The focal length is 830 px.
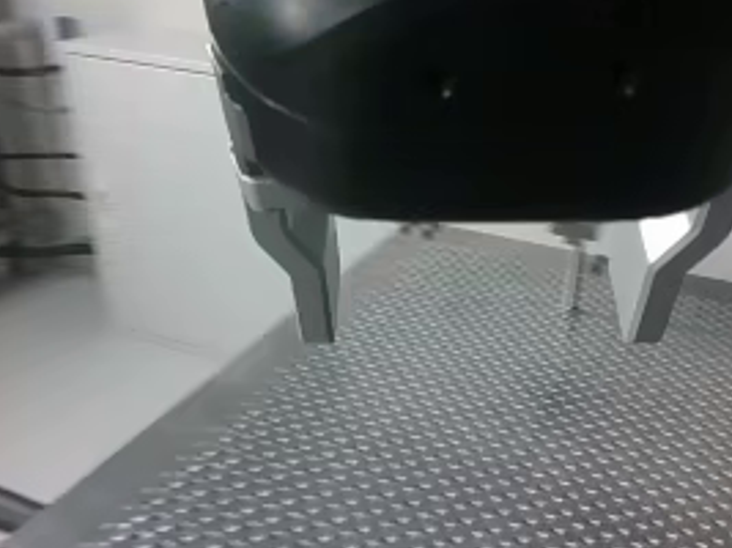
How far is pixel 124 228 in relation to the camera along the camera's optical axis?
2.027 metres

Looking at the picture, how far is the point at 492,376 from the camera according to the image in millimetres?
739

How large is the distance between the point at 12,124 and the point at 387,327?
179.1 cm

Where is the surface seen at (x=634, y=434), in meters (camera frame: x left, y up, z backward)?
(-0.219, -0.131, -0.665)

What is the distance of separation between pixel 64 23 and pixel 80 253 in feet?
2.129

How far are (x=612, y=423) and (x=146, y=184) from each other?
1478mm

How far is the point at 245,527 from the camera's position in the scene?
0.565m

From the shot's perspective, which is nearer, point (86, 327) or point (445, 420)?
point (445, 420)

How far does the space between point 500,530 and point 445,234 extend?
0.522 metres

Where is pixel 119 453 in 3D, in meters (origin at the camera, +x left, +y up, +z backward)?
(0.185, -0.135, -0.635)

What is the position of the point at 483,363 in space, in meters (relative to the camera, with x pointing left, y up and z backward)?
(-0.109, -0.082, -0.762)

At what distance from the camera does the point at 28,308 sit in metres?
2.303

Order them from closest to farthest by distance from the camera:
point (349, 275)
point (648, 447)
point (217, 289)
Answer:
point (648, 447)
point (349, 275)
point (217, 289)

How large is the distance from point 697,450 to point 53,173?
2051mm

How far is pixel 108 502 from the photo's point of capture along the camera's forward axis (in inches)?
23.10

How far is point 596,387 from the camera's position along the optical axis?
0.726 metres

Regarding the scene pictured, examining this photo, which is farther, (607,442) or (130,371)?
(130,371)

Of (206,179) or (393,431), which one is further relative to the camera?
(206,179)

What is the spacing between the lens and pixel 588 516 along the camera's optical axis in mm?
577

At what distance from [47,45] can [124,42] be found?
35.7 cm

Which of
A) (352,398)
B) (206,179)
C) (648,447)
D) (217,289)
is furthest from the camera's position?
(217,289)

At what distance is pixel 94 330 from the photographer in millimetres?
2206

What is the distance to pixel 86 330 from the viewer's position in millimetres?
2205
